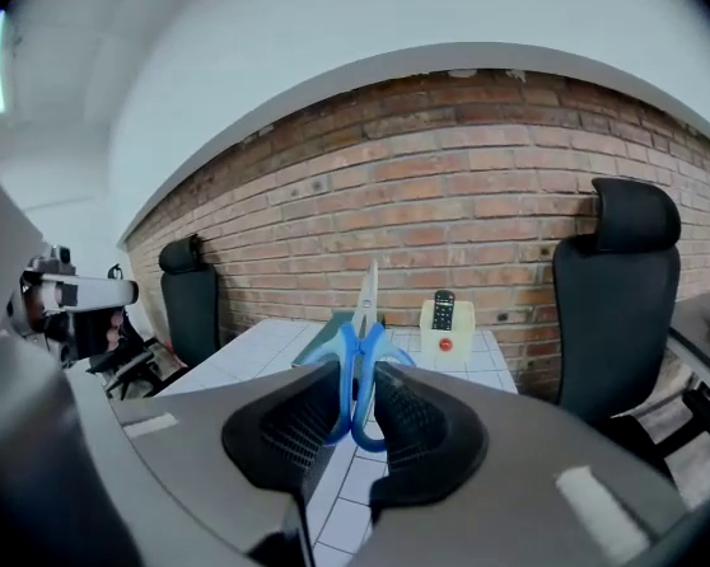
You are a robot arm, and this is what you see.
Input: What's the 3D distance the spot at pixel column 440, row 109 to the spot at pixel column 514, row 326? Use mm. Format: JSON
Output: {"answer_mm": 605}
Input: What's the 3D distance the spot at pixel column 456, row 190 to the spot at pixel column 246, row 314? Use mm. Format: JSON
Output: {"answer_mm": 932}
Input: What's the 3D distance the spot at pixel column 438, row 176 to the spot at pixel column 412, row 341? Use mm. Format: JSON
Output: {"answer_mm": 428}
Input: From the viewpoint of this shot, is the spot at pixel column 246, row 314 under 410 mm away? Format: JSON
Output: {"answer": false}
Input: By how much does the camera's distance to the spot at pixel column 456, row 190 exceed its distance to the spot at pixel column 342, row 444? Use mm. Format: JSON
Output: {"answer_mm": 136}
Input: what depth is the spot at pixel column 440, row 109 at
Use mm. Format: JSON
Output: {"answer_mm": 338}
